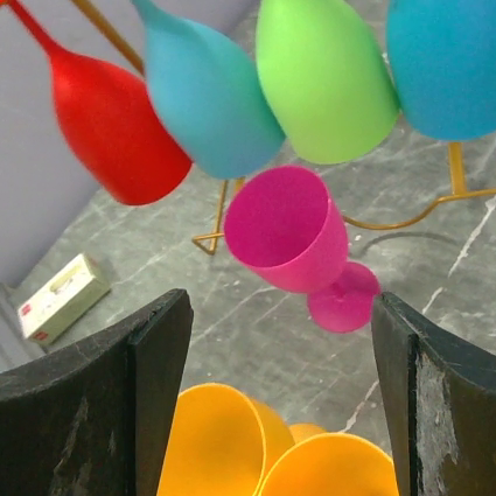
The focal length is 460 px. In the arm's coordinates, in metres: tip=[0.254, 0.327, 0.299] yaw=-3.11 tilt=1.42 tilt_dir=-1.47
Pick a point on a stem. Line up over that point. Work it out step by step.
Stem: pixel (41, 36)
Where the gripper would land: (428, 423)
Gap right in the image ≈ -0.158 m
Gap up in the image ≈ 0.187 m
Image right, in the arm's axes = (cos(yaw), sin(yaw)) = (cos(-3.11), sin(-3.11)) = (-1.000, -0.032)
Image up, in the arm's axes = (-sin(yaw), cos(yaw)) = (0.032, -1.000)
Move = gap right × image right + gap up × image up = -0.158 × (-1.000, -0.032) + 0.187 × (0.032, -1.000) = (0.164, -0.182) m
Target = tip + move = (0.254, 0.327) + (0.164, -0.182) = (0.418, 0.145) m
Length of the move = √(0.164² + (-0.182)²) = 0.245 m
Lined up already (within 0.02 m)? 0.245 ≥ 0.02, so no
